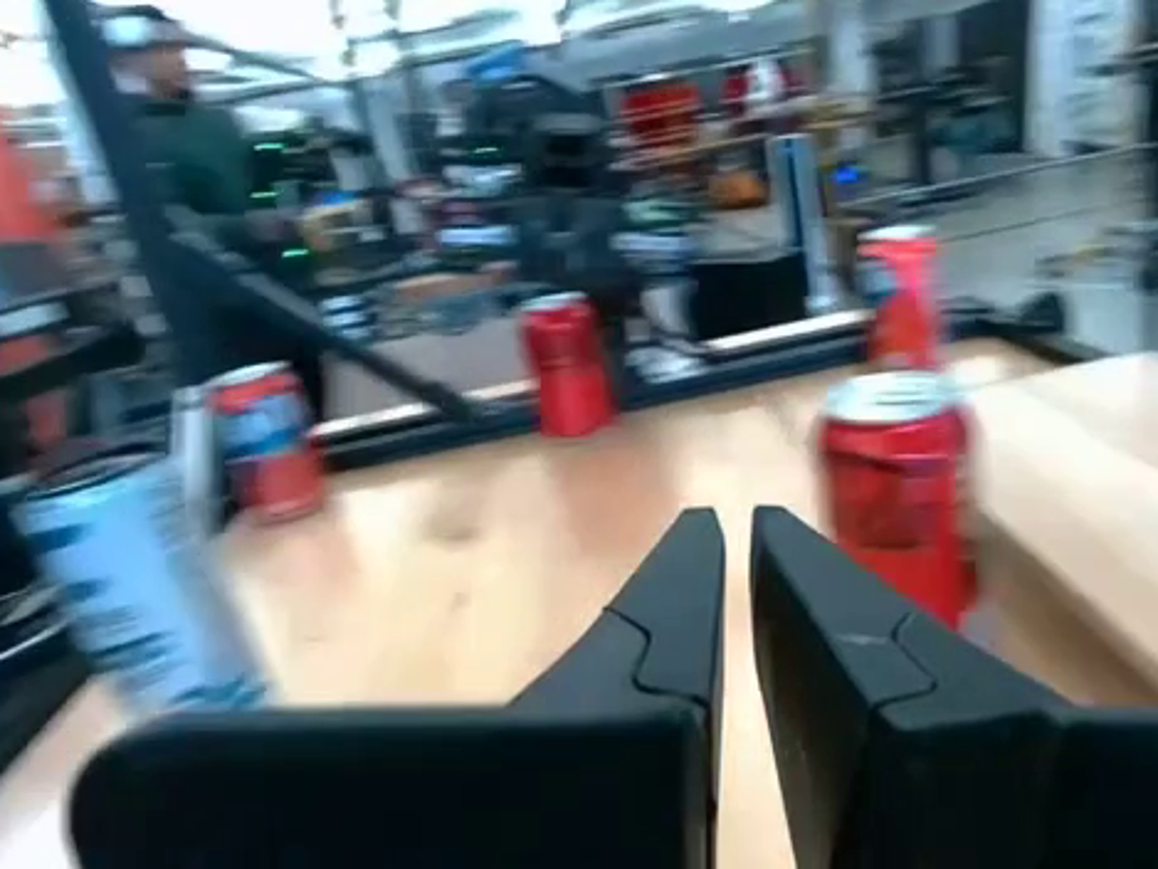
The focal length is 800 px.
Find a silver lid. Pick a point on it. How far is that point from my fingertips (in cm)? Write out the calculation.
Where the fingertips would meet: at (734, 558), depth ~ 10.9 cm
Silver lid: at (882, 398), depth ~ 33.3 cm
Ahead = object depth - fingertip depth = 33.3 - 10.9 = 22.4 cm
Right of the fingertips ~ 8.3 cm
Down from the fingertips ~ -2.8 cm
Straight-line distance = sqrt(ahead**2 + right**2 + down**2) = sqrt(22.4**2 + 8.3**2 + (-2.8)**2) = 24.1 cm
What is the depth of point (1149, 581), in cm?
30.6
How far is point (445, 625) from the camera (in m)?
0.455
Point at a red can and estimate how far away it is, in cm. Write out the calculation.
Pixel: (255, 396)
Opposite edges: (249, 366), (287, 517)
Size in the image = sqrt((287 - 249)**2 + (517 - 366)**2) = 156 px
True size ~ 12.6 cm
Depth = focal length * true size / size in the image = 800 * 12.6 / 156 = 64.6 cm
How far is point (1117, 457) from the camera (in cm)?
40.5
